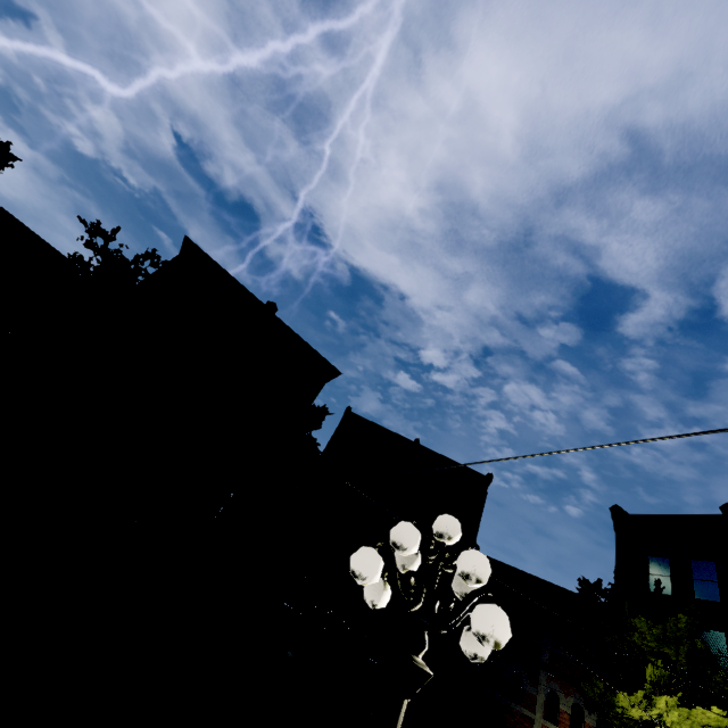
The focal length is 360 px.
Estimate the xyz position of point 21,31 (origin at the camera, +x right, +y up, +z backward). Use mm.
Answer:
(-65659, 63699, -69688)

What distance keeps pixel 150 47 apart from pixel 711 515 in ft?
385

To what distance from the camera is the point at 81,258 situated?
12727 millimetres

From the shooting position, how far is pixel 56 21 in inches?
2827

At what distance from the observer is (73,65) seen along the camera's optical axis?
7462cm

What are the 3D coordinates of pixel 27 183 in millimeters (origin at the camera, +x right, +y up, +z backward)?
(-67238, 36065, -72812)

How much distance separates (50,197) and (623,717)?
350 feet

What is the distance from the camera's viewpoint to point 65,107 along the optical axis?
246 feet

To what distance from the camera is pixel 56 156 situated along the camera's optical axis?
246 feet

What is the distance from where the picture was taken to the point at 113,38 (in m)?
76.6

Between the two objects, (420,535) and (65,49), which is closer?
(420,535)

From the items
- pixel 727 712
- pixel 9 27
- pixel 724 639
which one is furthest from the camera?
pixel 9 27

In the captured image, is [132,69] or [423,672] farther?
[132,69]

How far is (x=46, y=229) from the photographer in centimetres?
7469

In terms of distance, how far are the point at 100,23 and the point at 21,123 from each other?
26.6 metres

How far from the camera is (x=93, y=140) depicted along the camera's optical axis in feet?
255

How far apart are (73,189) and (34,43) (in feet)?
86.8

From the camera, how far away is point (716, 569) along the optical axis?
17.0 metres

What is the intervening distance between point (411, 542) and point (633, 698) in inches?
652

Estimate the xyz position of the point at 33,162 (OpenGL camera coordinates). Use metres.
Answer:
(-66.44, 40.60, -73.19)

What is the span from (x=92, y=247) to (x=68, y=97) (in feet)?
315

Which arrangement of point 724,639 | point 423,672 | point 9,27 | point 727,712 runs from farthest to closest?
point 9,27, point 724,639, point 727,712, point 423,672
